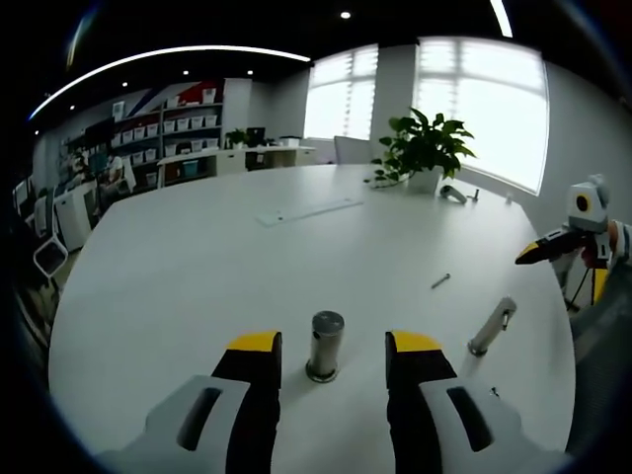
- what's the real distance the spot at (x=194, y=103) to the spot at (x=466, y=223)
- Approximately 501.1 centimetres
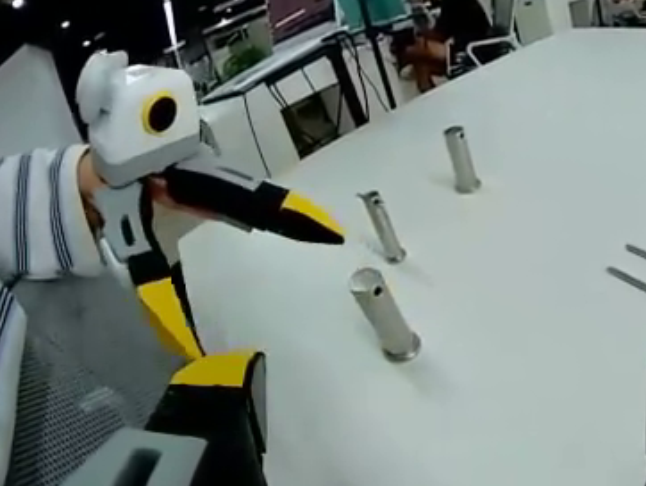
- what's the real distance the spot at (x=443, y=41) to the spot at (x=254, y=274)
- Approximately 205.9 centimetres
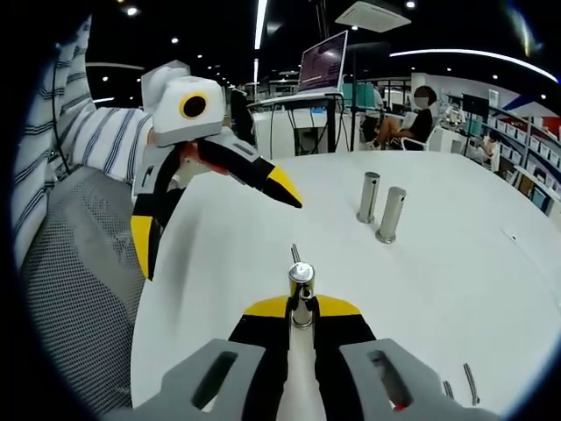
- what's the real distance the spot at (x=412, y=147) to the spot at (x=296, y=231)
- Approximately 199.5 centimetres
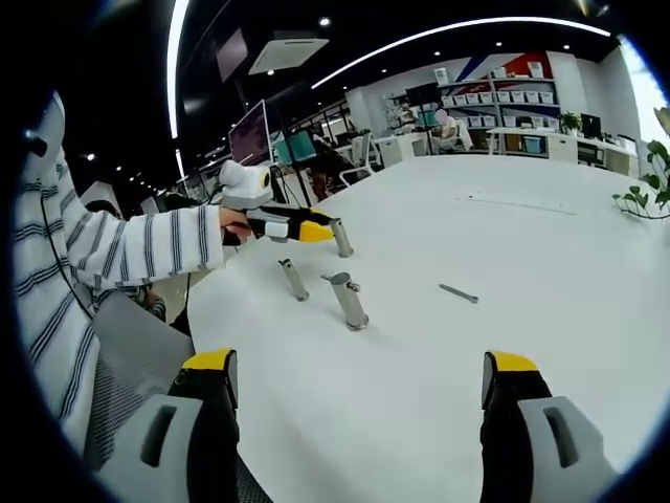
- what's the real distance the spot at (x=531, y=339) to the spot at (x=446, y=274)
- Approximately 13.6 centimetres
